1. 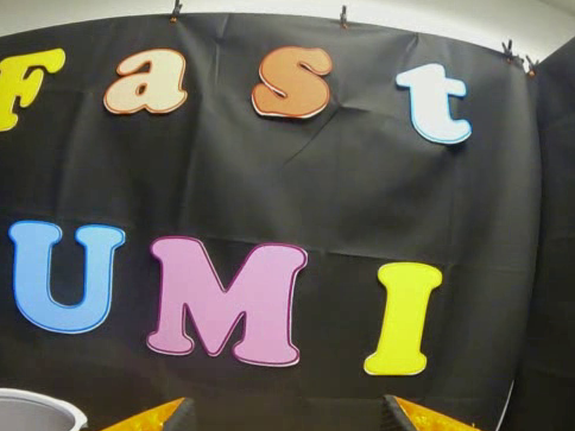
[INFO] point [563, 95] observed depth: 1.17 metres
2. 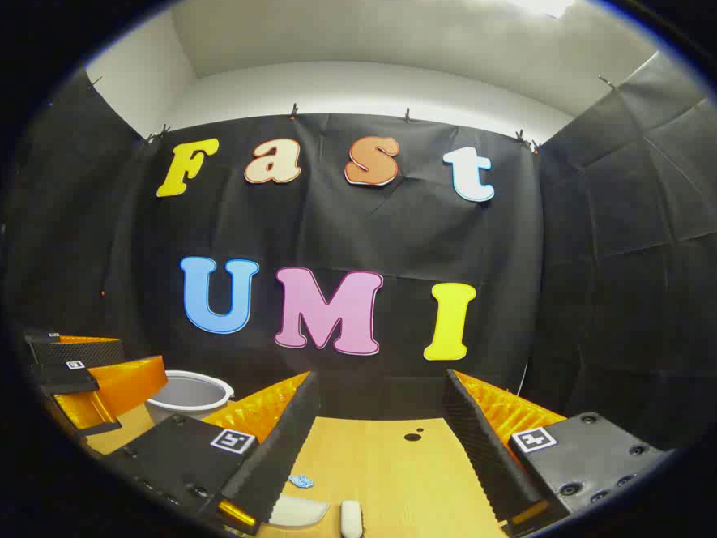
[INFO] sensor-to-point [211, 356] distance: 1.11 metres
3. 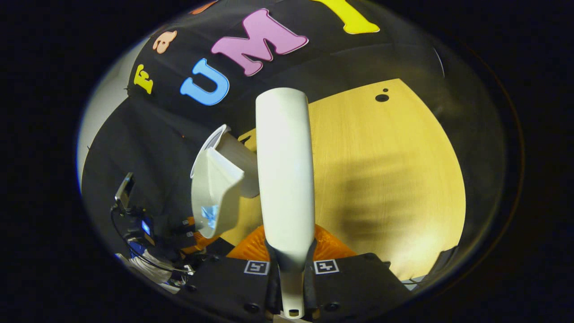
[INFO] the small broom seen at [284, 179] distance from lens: 0.10 metres
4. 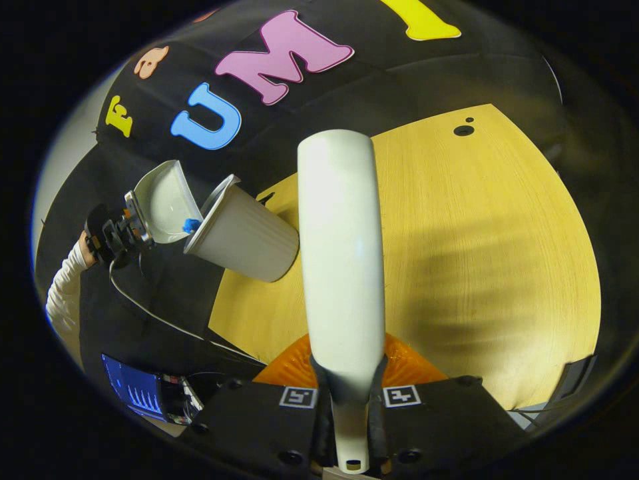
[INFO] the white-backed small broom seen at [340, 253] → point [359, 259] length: 0.01 metres
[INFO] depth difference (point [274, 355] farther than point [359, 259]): 0.33 metres
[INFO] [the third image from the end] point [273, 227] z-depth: 1.22 metres
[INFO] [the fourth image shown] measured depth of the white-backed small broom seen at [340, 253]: 0.10 metres
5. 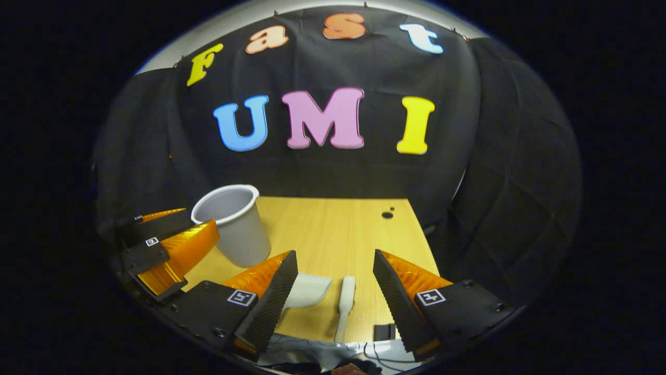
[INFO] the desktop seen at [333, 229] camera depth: 0.72 metres
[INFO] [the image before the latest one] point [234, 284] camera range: 0.76 metres
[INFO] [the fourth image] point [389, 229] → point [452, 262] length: 0.15 metres
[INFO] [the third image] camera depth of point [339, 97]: 0.60 metres
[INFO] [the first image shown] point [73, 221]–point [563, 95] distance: 1.94 metres
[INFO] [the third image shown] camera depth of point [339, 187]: 0.36 metres
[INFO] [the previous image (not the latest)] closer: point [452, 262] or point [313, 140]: point [313, 140]
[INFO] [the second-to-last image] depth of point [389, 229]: 0.41 metres
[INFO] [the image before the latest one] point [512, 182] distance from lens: 0.26 metres
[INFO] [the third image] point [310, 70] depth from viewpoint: 0.55 metres
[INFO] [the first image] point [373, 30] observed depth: 1.41 metres
